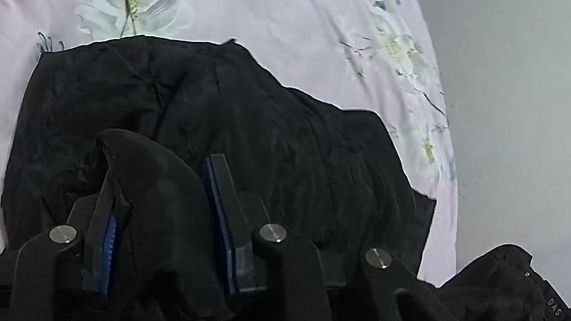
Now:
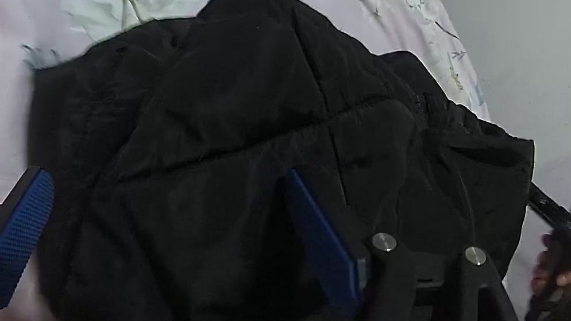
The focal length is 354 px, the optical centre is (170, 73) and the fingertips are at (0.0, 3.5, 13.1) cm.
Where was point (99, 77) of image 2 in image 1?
[82, 65]
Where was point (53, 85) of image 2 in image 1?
[49, 63]
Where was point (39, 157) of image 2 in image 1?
[26, 110]
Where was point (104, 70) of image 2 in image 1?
[87, 60]
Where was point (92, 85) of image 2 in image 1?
[76, 69]
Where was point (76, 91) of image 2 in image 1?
[64, 70]
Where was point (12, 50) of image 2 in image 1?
[30, 34]
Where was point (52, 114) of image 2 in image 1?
[43, 82]
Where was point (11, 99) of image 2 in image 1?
[21, 69]
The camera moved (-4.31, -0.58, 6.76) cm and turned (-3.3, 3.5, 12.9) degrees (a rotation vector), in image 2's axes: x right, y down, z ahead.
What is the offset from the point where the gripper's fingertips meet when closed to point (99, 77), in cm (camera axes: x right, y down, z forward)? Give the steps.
In image 1: (82, 65)
Lens distortion: small
With the camera's turn undone = (82, 65) rotated by (3.3, -3.5, -12.9) degrees = (57, 67)
Shift in x = 57 - 99 = -42 px
Pixels from centre = 57 - 170 = -113 px
Depth = (focal length * move right - pixels from centre * move ahead) / shift = (354 * (-4.31) - (-113) * 6.76) / (-42) = (-1525.74 - (-763.88)) / (-42) = -761.86 / (-42) = 18.1 cm
Right of the camera = (x - centre x) * depth / focal length = (99 - 170) * 18.1 / 354 = -3.6 cm
Down from the camera = (y - centre y) * depth / focal length = (77 - 73) * 18.1 / 354 = 0.2 cm
From the fingertips = (right, down, depth) - fingertips = (-3.6, 0.2, 18.1) - (0.0, 3.5, 13.1) = (-3.6, -3.3, 5.0) cm
If I closed now, would that point be between the fingertips? no
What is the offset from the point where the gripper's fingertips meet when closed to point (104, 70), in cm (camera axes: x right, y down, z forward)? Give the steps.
In image 1: (87, 60)
Lens distortion: small
With the camera's turn undone = (87, 60) rotated by (3.3, -3.5, -12.9) degrees = (61, 61)
Shift in x = 61 - 104 = -43 px
Pixels from centre = 61 - 170 = -109 px
Depth = (focal length * move right - pixels from centre * move ahead) / shift = (354 * (-4.31) - (-109) * 6.76) / (-43) = (-1525.74 - (-736.84)) / (-43) = -788.9 / (-43) = 18.3 cm
Right of the camera = (x - centre x) * depth / focal length = (104 - 170) * 18.3 / 354 = -3.4 cm
Down from the camera = (y - centre y) * depth / focal length = (70 - 73) * 18.3 / 354 = -0.2 cm
From the fingertips = (right, down, depth) - fingertips = (-3.4, -0.2, 18.3) - (0.0, 3.5, 13.1) = (-3.4, -3.7, 5.2) cm
If I closed now, would that point be between the fingertips? no
